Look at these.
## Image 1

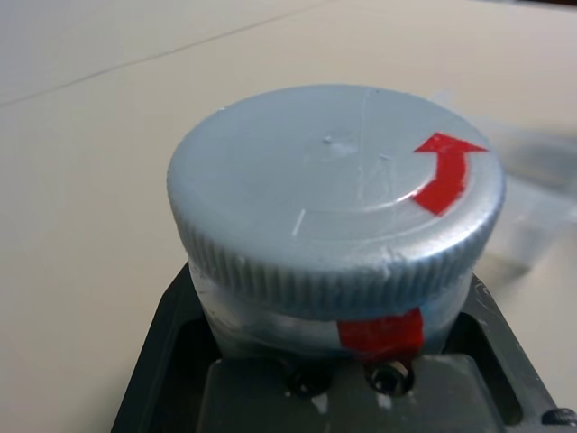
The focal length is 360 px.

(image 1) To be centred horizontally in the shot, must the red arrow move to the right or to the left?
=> Left
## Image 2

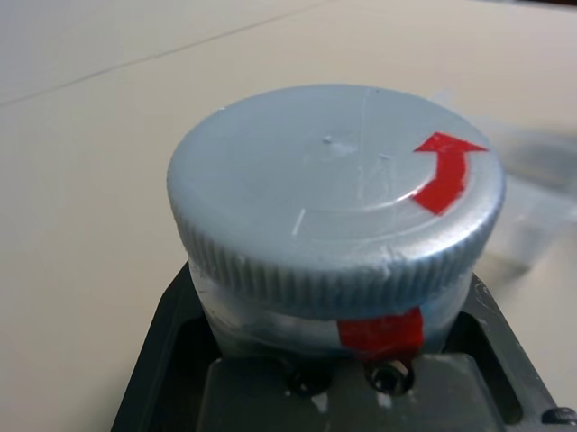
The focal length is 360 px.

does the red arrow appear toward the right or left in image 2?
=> Right
